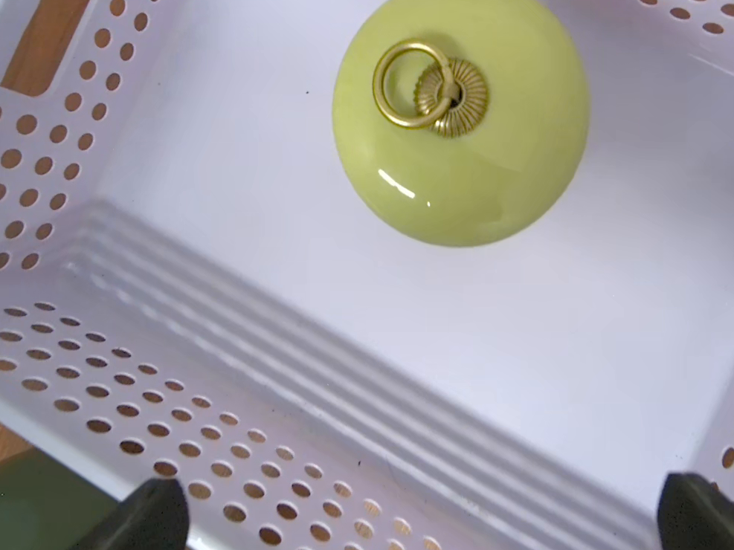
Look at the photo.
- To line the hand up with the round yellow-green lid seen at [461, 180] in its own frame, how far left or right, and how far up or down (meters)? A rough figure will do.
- right: 0.01m, up: 0.03m
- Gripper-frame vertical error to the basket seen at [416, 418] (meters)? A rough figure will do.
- down: 0.09m
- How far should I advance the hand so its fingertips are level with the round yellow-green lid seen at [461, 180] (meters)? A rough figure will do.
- approx. 0.08m
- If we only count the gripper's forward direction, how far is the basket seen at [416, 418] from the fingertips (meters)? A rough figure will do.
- approx. 0.11m
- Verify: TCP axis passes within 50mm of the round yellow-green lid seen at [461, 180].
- yes
